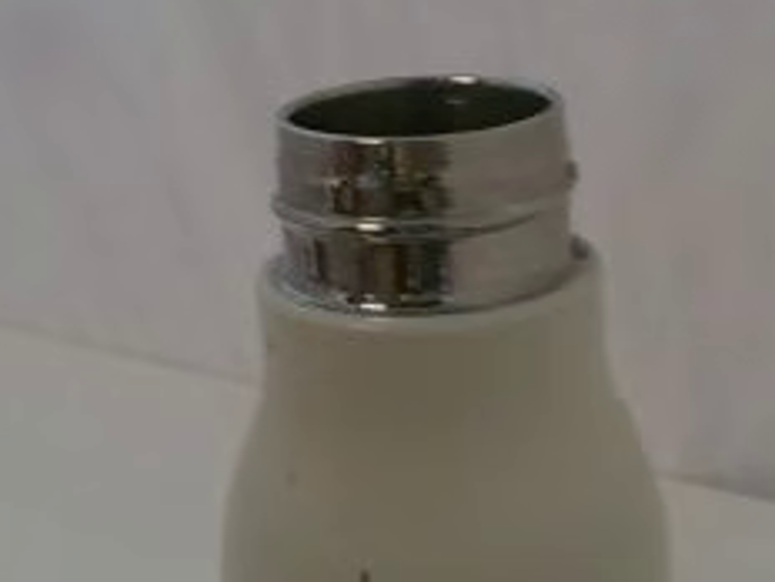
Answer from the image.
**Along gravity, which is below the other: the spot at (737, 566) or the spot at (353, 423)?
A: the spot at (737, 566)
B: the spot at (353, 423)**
A

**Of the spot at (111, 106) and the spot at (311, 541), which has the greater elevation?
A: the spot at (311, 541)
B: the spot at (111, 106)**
A

